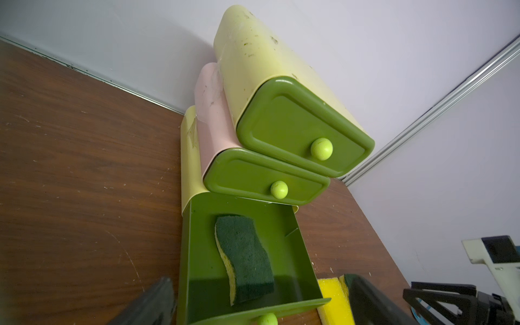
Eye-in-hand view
<question>teleop check: sideways distance from claw to the yellow sponge at [334, 313]? (in cm) Leave out the unit. Count right as positive.</question>
<answer>12.2</answer>
<question>Q: lateral offset of the drawer at [242, 173] from the end effector's fingertips. (in cm) Leave out the unit. Positive means right.</question>
<answer>-2.0</answer>
<question>The yellow sponge at [334, 313] — depth? (in cm) Leave out the unit.</question>
<answer>29.5</answer>
<question>What forward advance puts the fingertips level with the drawer at [242, 173]? (in cm) Leave out the unit.</question>
<answer>13.0</answer>
